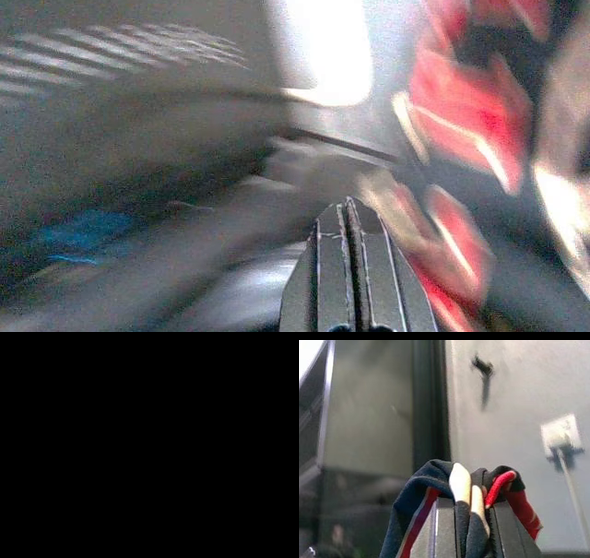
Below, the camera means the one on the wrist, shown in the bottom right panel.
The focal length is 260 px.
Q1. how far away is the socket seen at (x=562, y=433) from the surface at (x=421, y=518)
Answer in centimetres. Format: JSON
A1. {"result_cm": 57.2}

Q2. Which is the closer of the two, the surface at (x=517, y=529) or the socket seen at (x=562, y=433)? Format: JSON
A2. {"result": "surface at (x=517, y=529)"}

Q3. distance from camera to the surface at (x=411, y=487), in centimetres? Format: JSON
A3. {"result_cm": 10.8}

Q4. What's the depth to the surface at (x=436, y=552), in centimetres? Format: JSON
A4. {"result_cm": 6.8}

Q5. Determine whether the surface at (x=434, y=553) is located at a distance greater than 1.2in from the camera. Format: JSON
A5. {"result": true}

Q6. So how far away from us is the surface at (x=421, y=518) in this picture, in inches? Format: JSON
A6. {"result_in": 4.2}

